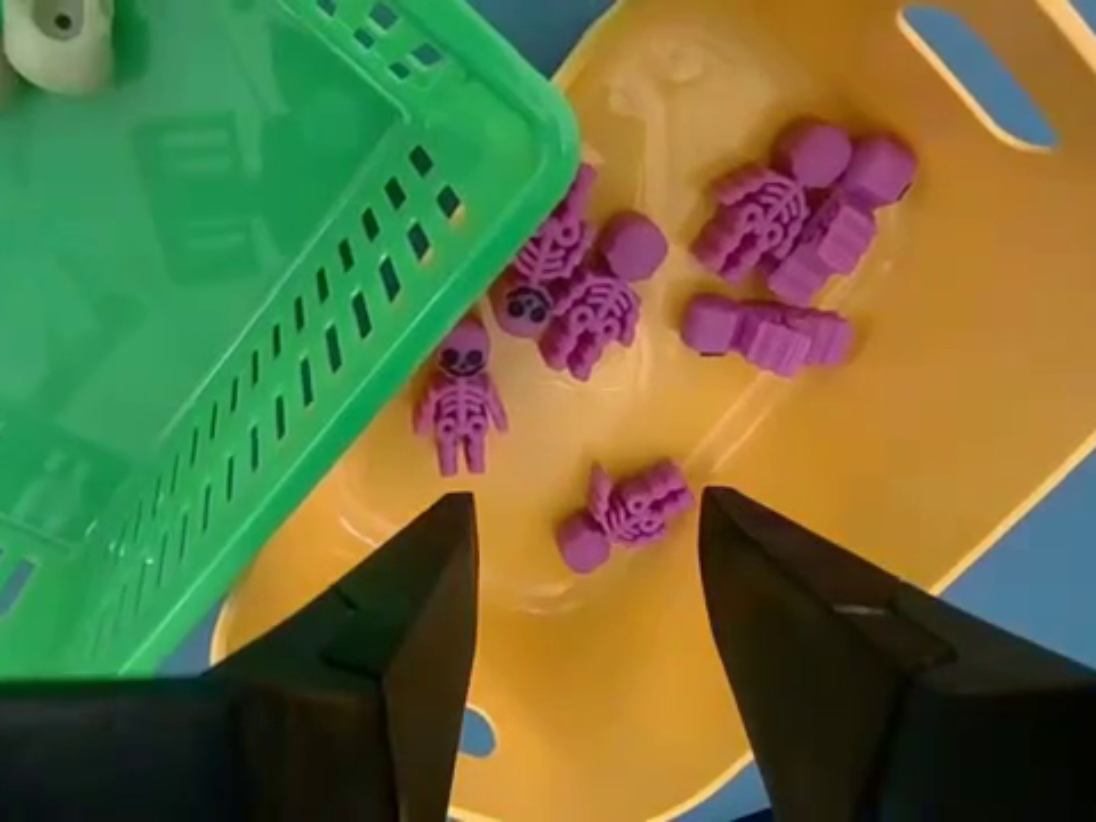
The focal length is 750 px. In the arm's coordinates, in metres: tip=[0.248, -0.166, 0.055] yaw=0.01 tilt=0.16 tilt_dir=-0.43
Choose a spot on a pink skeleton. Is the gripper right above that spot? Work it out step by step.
Pink skeleton: pixel (460, 403)
Where the gripper would land: (525, 384)
Offset right in the picture ≈ -0.015 m
Offset up in the picture ≈ -0.001 m
Picture right, in the arm's axes = (cos(yaw), sin(yaw)) = (cos(0.01), sin(0.01)) = (1.000, 0.010)
Picture up, in the arm's axes = (-sin(yaw), cos(yaw)) = (-0.010, 1.000)
Move = offset right × picture right + offset up × picture up = -0.015 × (1.000, 0.010) + (-0.001) × (-0.010, 1.000) = (-0.015, -0.001) m
New position = tip + move = (0.248, -0.166) + (-0.015, -0.001) = (0.233, -0.167) m
Distance to move = √((-0.015)² + (-0.001)²) = 0.015 m
Lined up (within 0.02 m)? 0.015 < 0.02, so yes
